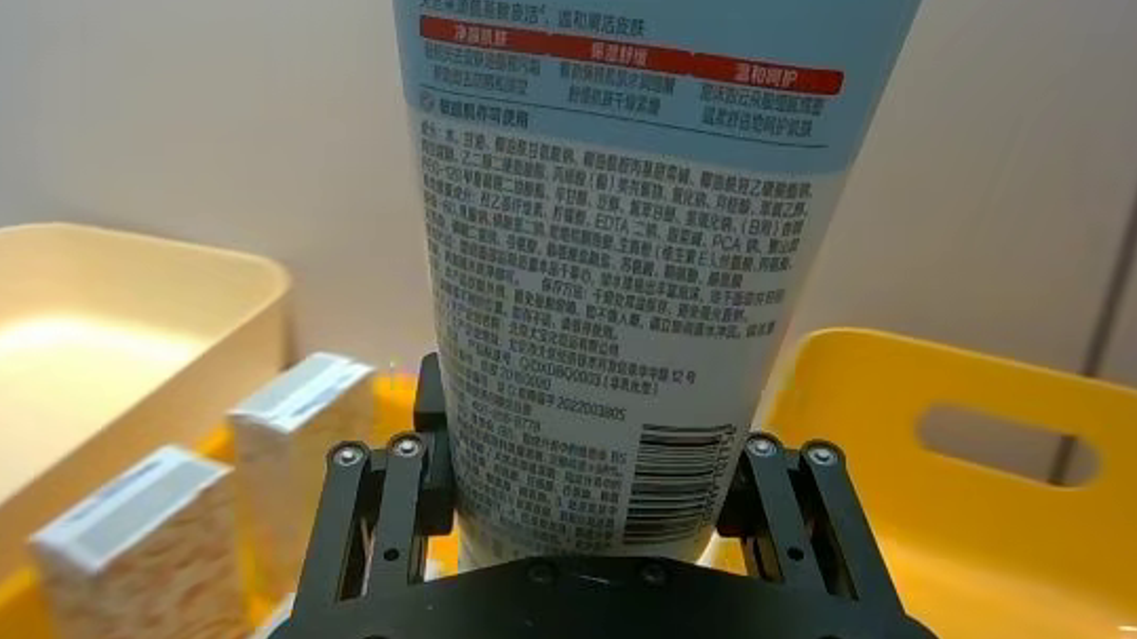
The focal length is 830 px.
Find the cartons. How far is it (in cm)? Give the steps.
Pixel: (133, 557)
Edges: (46, 600), (244, 580)
Apparent size = √((244 - 46)² + (600 - 580)²) = 199 px
Real size ≈ 7.1 cm
Distance from the camera = focal length × real size / apparent size = 830 × 7.1 / 199 = 29.6 cm
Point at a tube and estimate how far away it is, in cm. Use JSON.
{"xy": [629, 136], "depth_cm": 10.1}
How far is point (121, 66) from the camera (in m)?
0.551
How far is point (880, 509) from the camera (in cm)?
43.4
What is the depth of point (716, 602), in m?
0.116
